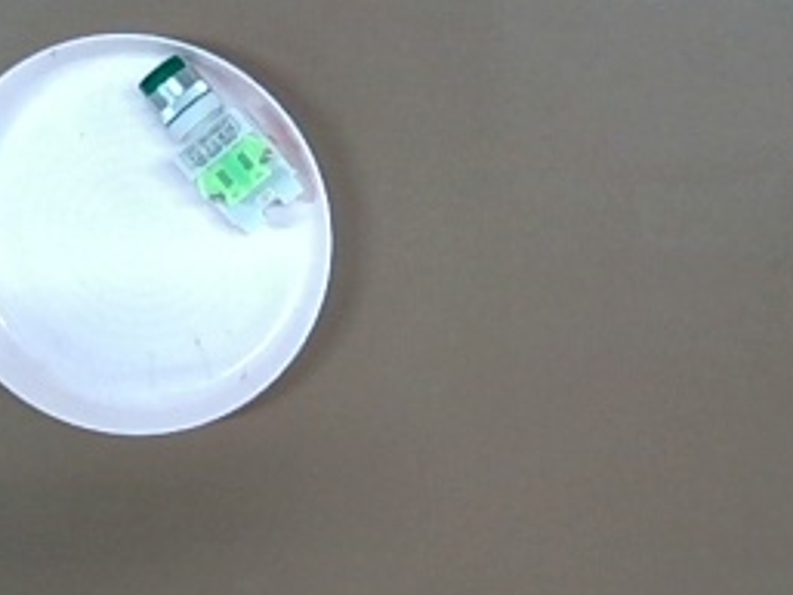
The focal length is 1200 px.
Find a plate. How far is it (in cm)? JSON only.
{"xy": [124, 309], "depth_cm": 56.5}
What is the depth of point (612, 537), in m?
0.57
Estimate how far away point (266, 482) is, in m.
0.58
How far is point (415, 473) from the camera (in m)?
0.57
